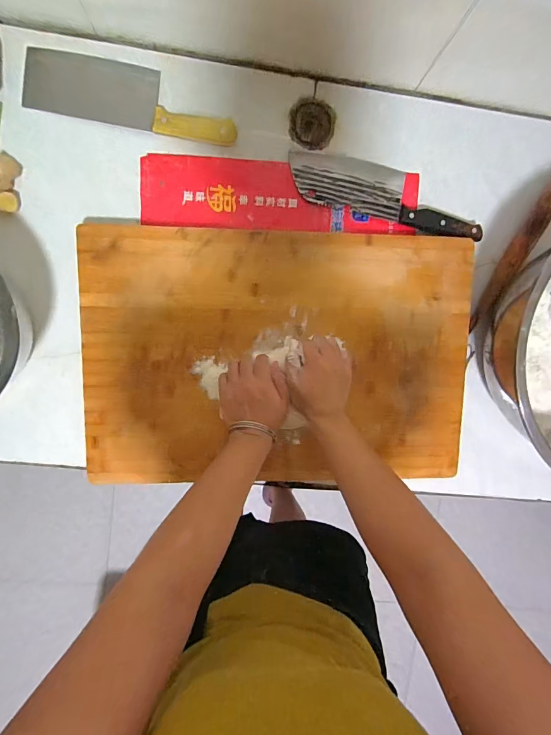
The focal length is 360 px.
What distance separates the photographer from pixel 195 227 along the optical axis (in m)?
0.506

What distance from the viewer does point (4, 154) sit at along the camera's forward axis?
495 millimetres

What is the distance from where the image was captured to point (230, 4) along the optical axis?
476mm

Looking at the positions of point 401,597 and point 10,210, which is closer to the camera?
point 401,597

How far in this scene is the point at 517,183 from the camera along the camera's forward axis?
56.7 centimetres

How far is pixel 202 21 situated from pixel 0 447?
2.199 feet

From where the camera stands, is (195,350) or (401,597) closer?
(401,597)

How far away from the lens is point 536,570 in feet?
4.772

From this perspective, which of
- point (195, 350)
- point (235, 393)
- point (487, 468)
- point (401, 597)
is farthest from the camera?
point (487, 468)

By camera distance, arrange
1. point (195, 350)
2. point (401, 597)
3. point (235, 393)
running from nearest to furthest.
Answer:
point (401, 597)
point (235, 393)
point (195, 350)

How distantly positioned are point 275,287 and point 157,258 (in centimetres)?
17.0

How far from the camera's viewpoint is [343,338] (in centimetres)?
53.9

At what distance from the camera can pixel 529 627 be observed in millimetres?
1424

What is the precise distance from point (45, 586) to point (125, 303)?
1.433m

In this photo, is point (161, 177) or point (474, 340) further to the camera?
point (474, 340)

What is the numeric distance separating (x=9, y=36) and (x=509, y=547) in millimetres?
2001

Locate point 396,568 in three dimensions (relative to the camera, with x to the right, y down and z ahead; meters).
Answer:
(0.117, 0.193, 0.347)

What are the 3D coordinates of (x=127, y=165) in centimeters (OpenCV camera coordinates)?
(-20.9, -28.5, 50.9)

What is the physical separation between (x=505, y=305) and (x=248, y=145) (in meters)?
0.435

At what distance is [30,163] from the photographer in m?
0.500

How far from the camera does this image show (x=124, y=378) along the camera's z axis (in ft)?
1.729

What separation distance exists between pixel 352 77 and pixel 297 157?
0.454ft

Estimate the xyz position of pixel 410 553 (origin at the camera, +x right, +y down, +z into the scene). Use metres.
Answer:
(0.127, 0.176, 0.341)
